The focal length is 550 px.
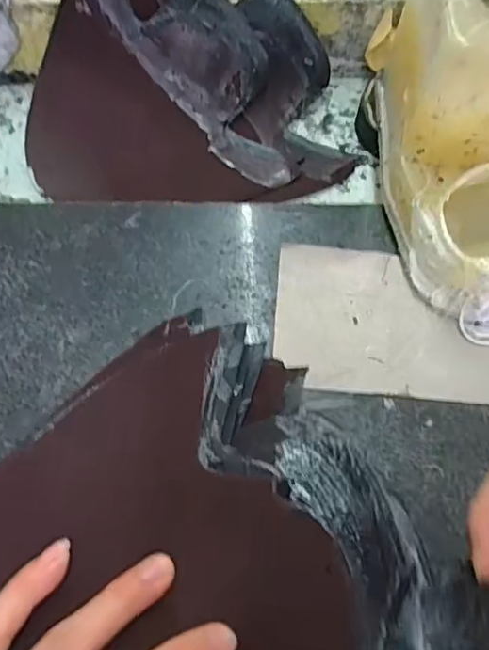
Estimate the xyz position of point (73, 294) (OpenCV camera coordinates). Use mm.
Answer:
(-107, -19, 344)

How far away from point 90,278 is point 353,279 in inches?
6.55

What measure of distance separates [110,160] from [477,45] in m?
0.263

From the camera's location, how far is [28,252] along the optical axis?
1.170 ft

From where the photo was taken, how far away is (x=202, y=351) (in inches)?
10.30

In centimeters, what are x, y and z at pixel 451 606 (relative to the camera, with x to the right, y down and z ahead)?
(7.6, 10.3, 20.6)

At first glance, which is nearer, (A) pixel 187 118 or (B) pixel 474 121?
(B) pixel 474 121

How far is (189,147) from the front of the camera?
41.4 centimetres

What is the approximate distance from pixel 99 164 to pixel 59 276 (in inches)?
4.40

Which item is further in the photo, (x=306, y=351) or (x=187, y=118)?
(x=187, y=118)

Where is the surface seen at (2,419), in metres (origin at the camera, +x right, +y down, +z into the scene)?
(-0.136, 0.053, 0.313)

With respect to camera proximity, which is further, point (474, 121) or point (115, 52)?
point (115, 52)

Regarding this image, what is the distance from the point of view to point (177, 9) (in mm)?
389

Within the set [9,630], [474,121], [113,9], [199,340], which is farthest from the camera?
[113,9]

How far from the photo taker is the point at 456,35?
27.4cm

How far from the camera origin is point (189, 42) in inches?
15.66

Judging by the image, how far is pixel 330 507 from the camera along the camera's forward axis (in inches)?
8.95

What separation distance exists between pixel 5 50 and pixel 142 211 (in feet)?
0.637

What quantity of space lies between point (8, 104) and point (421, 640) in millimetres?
452

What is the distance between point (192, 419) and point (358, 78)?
34.7 centimetres

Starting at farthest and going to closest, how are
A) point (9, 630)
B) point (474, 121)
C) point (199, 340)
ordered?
1. point (474, 121)
2. point (199, 340)
3. point (9, 630)

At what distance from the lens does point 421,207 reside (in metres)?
0.322

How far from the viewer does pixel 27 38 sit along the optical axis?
0.419 meters
